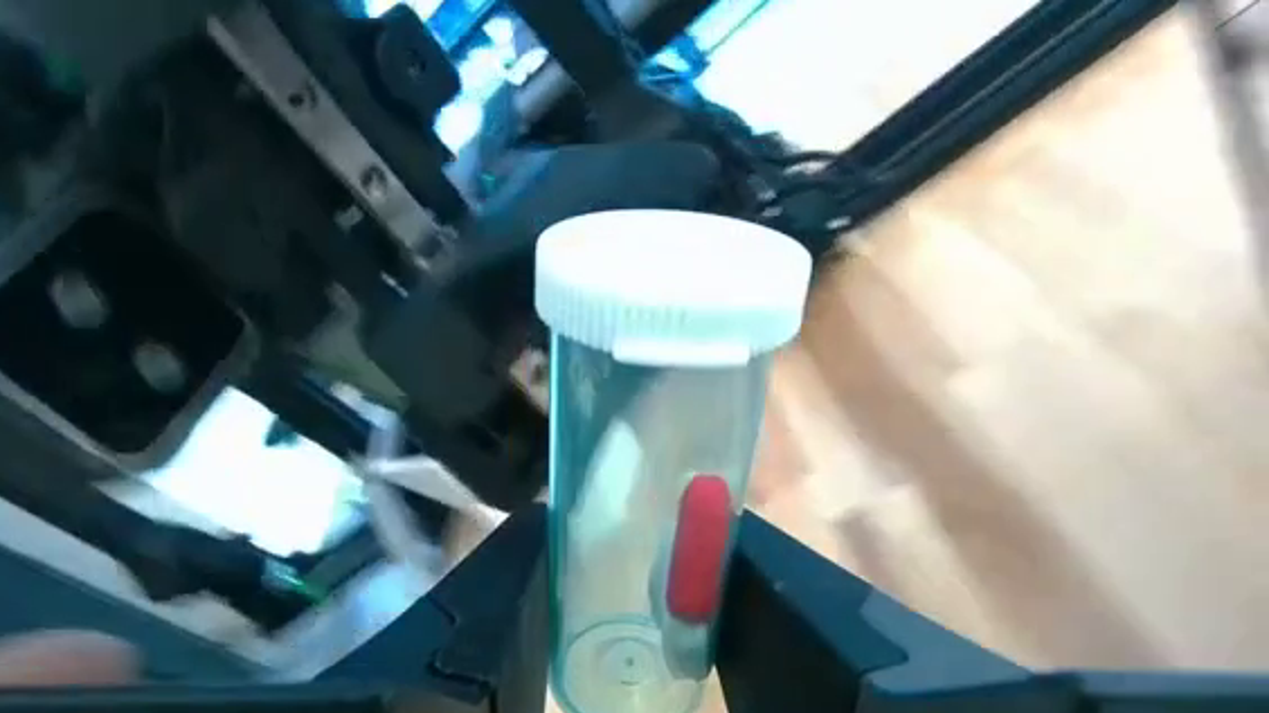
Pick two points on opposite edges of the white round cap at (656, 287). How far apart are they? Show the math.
Actual span ≈ 2.7 cm
Opposite edges: (536, 287), (806, 287)
Span in pixels = 806 − 536 = 270 px
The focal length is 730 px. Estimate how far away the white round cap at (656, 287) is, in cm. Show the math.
Distance = focal length × actual span ÷ span in pixels = 730 × 2.7 ÷ 270 = 7.3 cm
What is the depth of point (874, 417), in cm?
42.0
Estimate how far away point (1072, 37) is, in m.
0.474
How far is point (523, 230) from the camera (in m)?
0.143
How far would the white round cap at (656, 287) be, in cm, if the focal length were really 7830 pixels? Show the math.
Distance = focal length × actual span ÷ span in pixels = 7830 × 2.7 ÷ 270 = 78.3 cm
